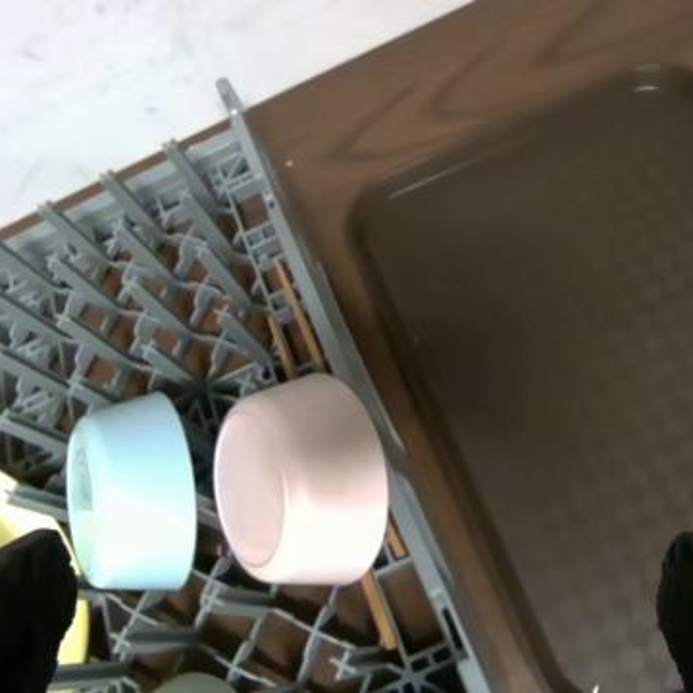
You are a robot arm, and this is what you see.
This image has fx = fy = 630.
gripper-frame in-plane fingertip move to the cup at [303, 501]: Left by 25 millimetres; down by 123 millimetres.
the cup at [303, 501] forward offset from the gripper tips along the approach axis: 163 millimetres.
